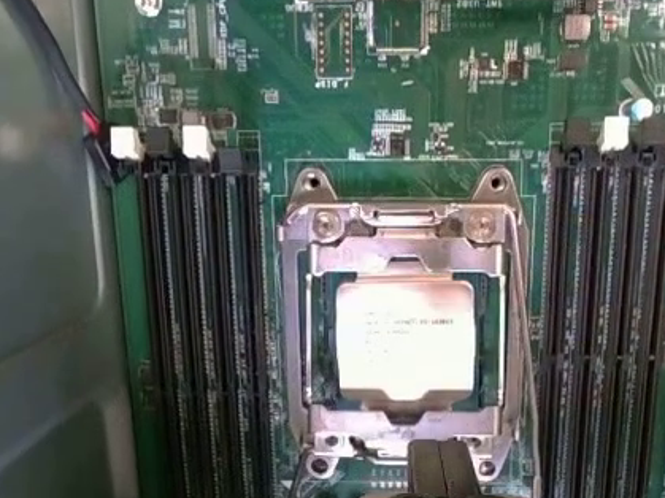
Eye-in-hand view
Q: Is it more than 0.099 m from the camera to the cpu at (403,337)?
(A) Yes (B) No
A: A
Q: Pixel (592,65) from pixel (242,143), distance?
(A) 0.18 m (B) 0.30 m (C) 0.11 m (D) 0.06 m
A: C
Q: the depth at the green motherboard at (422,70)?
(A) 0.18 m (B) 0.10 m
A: A
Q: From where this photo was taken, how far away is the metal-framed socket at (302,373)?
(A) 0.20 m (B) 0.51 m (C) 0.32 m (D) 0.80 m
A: A
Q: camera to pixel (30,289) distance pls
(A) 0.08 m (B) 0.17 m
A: B
